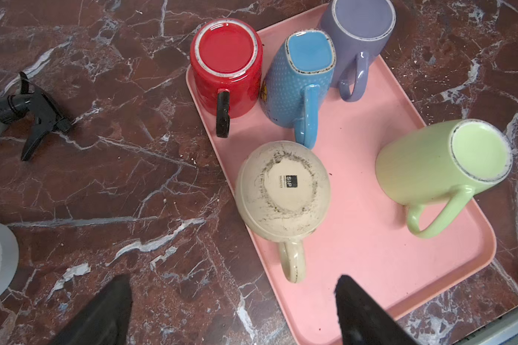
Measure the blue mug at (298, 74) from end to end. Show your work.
Real size ≈ 11.5 cm
Edge pixels: (285, 127), (310, 29)
Size in pixels = √((310 - 285)² + (127 - 29)²) = 101 px
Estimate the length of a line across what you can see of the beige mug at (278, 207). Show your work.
Real size ≈ 8.7 cm
Edge pixels: (235, 192), (321, 222)
Size in pixels = √((321 - 235)² + (222 - 192)²) = 91 px
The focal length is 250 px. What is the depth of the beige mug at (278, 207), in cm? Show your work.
Depth = focal length × real size / size in pixels = 250 × 8.7 / 91 = 23.9 cm
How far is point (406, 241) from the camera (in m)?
0.308
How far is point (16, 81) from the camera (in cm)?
36.6
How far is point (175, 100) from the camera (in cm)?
35.9
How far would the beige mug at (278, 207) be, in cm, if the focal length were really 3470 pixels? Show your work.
Depth = focal length × real size / size in pixels = 3470 × 8.7 / 91 = 331.7 cm
